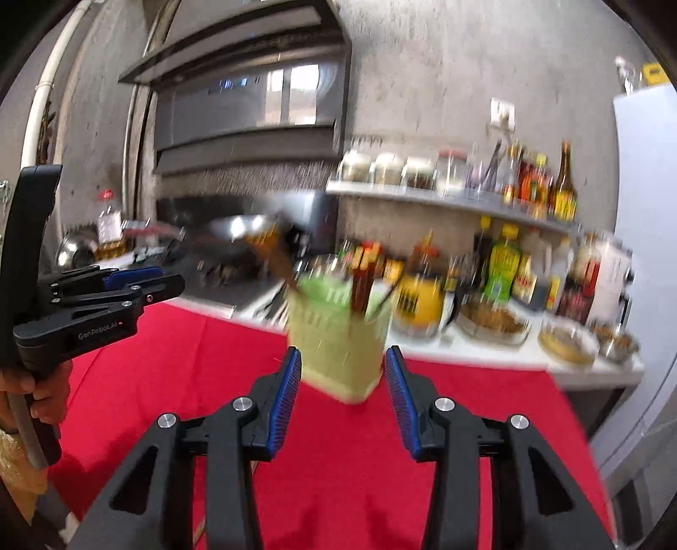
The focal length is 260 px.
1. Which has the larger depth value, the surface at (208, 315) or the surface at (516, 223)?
surface at (516, 223)
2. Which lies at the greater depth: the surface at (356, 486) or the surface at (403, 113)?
surface at (403, 113)
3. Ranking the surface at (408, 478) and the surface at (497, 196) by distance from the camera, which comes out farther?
surface at (497, 196)
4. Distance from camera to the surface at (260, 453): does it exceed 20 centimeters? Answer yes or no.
No
